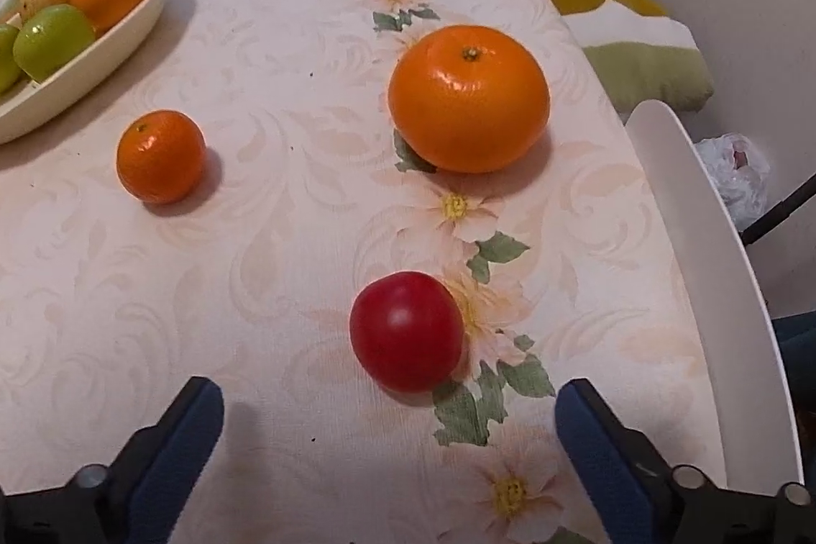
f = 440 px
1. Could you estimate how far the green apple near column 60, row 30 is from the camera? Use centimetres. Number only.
16.8
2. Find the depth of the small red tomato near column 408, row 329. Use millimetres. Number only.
111
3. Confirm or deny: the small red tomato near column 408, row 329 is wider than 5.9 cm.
No
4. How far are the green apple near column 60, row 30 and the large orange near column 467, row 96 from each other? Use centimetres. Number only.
22.2
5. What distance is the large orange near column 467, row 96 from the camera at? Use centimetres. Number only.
13.1
